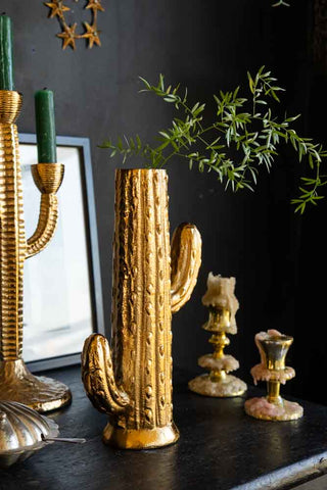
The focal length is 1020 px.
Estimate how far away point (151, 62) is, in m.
1.587
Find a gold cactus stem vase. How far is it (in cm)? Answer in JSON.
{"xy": [141, 314], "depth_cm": 108.3}
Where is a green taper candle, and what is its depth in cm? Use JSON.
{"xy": [45, 127], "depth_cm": 121.8}
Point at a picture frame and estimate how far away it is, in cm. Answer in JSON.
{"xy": [61, 261], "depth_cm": 145.1}
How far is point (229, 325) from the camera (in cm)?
129.9
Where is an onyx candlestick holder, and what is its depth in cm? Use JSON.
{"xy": [219, 341], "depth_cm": 130.4}
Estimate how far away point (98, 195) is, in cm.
153.2
